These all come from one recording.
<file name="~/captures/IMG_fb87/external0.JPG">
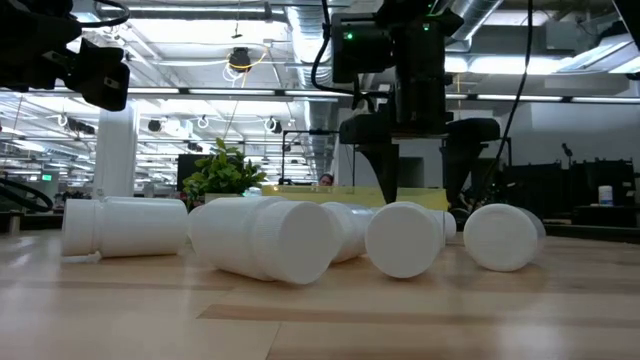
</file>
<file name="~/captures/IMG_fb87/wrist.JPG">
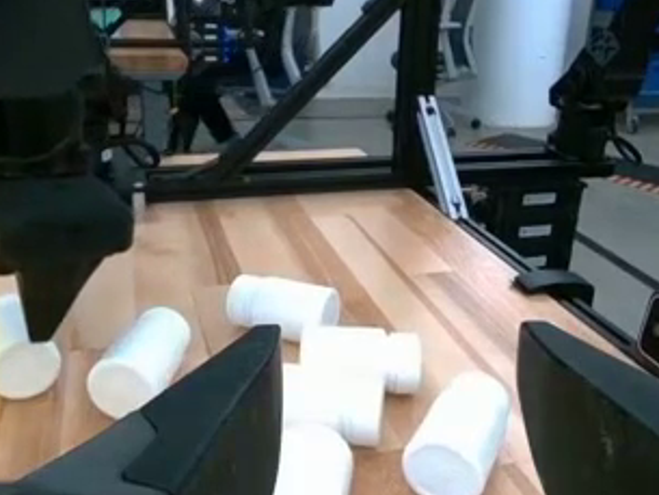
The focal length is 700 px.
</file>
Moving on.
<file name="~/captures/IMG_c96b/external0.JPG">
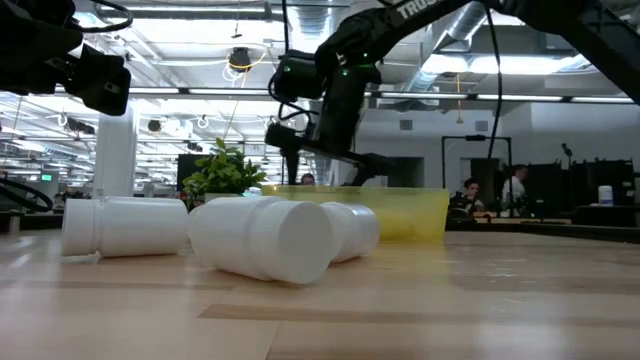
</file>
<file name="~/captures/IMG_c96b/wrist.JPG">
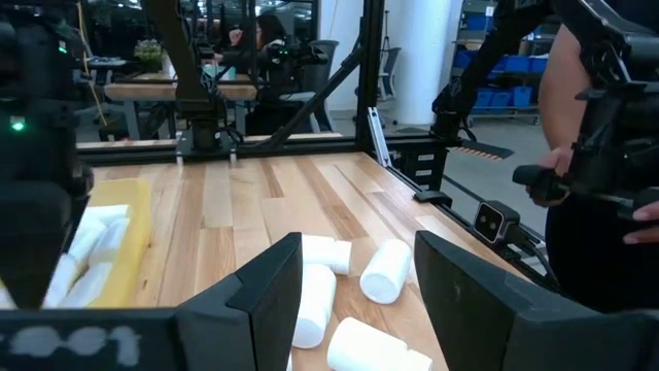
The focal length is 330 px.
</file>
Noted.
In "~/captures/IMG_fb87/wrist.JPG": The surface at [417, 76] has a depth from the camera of 77.3 centimetres.
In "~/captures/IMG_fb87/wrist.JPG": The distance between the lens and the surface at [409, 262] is 62.0 centimetres.
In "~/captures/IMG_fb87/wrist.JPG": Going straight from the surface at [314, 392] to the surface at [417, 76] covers 49.5 centimetres.
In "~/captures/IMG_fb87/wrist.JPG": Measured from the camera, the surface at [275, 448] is 9.8 centimetres away.
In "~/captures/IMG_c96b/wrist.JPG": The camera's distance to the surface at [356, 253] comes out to 41.6 centimetres.
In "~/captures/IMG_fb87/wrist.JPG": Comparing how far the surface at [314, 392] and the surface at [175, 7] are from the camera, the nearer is the surface at [314, 392].
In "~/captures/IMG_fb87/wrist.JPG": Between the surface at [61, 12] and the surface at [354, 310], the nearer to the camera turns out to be the surface at [61, 12].
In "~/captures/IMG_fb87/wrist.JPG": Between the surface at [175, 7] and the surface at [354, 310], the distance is 198.8 centimetres.
